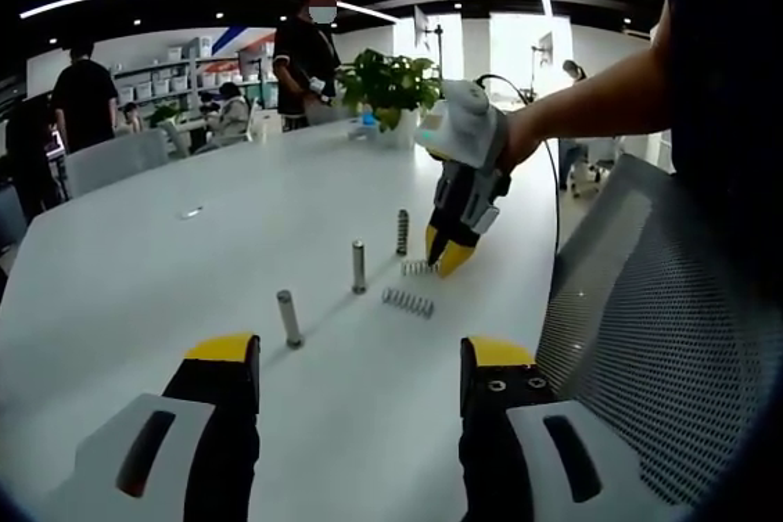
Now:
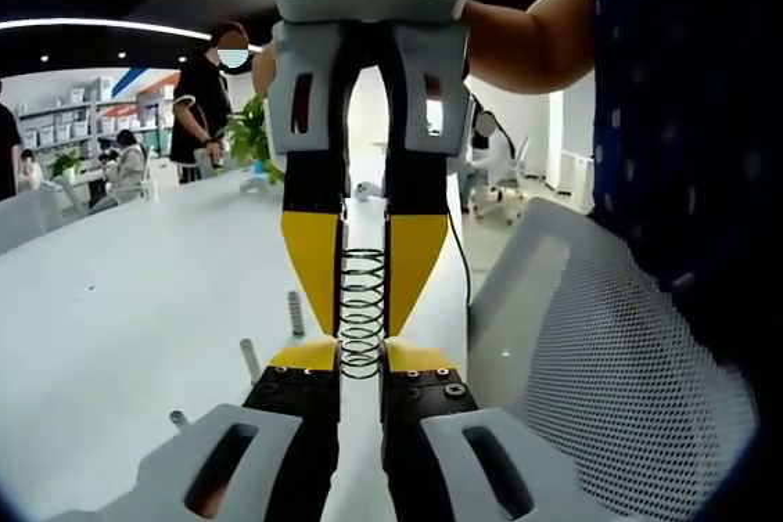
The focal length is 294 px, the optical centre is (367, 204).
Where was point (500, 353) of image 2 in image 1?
[578, 295]
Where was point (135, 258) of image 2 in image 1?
[242, 189]
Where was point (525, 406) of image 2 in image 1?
[593, 350]
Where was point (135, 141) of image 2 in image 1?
[238, 93]
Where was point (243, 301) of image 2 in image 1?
[349, 227]
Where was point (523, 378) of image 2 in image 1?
[595, 324]
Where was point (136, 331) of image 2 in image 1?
[241, 246]
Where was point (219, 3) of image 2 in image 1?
out of view
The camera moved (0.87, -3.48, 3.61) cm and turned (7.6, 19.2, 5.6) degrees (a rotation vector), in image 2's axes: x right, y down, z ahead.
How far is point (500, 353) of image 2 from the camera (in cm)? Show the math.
Same point in image 1: (578, 295)
Lens distortion: too large to triangulate
Estimated depth ≈ 24.9 cm
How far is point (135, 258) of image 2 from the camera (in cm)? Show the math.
Same point in image 1: (242, 189)
Lens distortion: too large to triangulate
Estimated depth ≈ 46.9 cm
